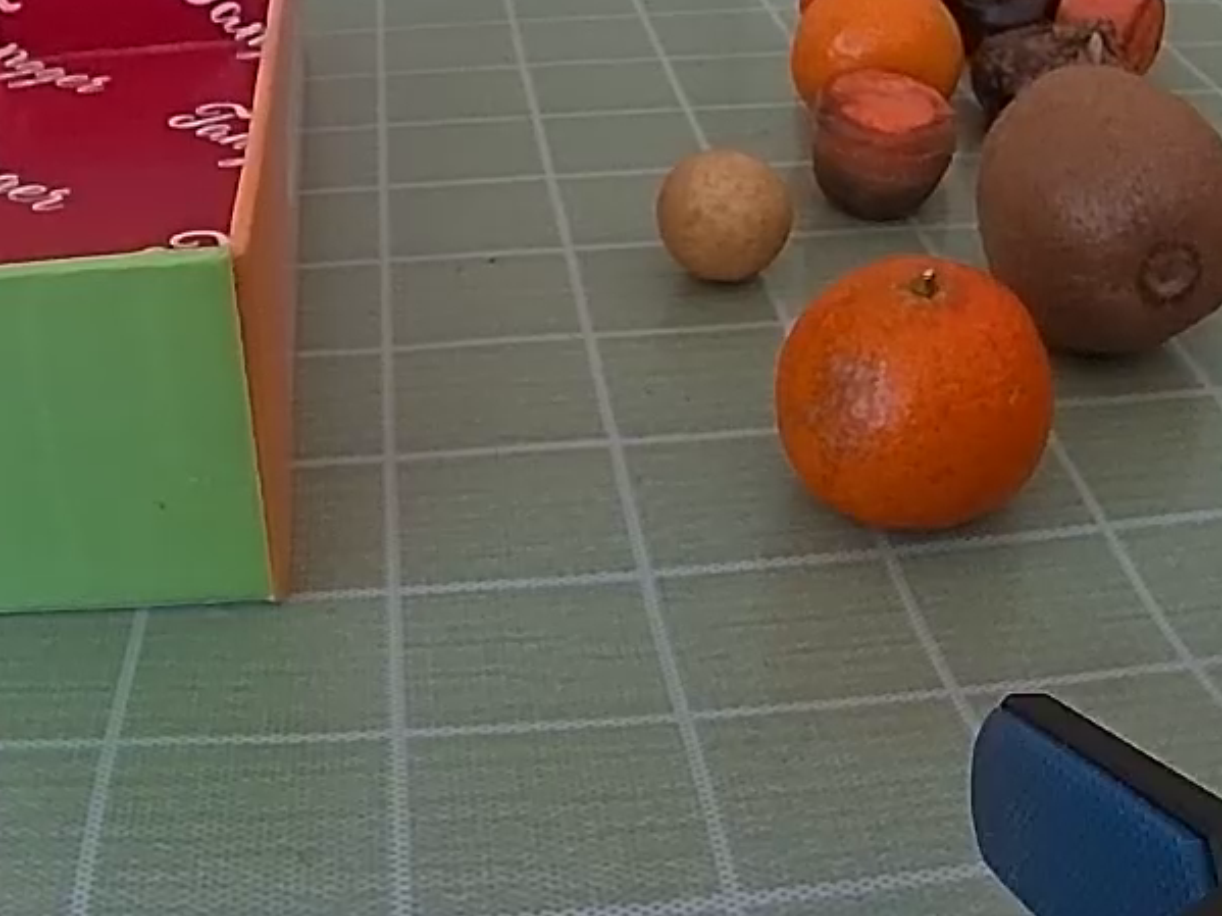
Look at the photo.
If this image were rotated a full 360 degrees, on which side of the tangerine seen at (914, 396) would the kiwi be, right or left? right
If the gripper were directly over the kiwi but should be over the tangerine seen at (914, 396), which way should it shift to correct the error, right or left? left
